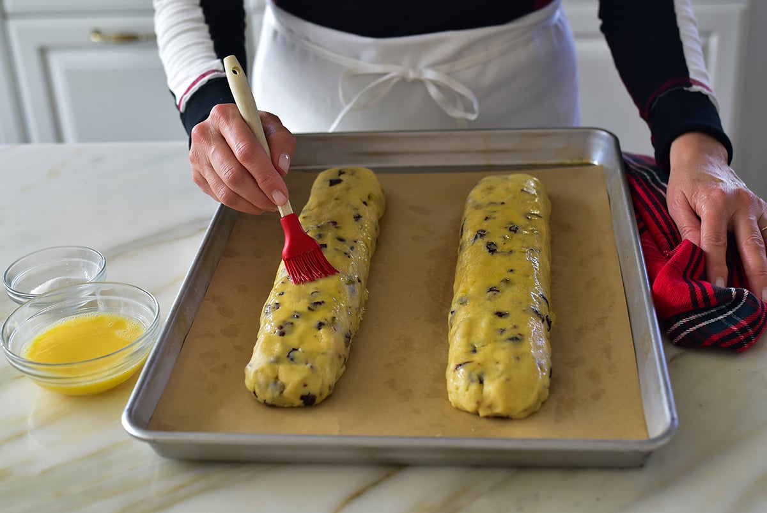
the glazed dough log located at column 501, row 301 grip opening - 64 millimeters
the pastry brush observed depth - 793 millimeters
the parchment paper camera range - 788 millimeters
